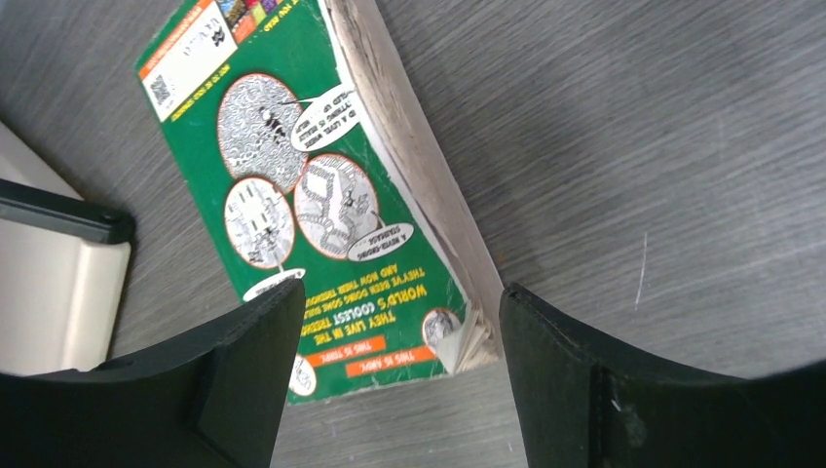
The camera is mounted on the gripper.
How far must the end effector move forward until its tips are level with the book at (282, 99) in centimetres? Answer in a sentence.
Along the tool axis, the book at (282, 99) sits beyond the tool tip by 7.7 centimetres.
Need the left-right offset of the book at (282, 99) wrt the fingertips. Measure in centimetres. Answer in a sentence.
The lateral shift required before the jaws line up with the book at (282, 99) is 5.0 centimetres to the left.
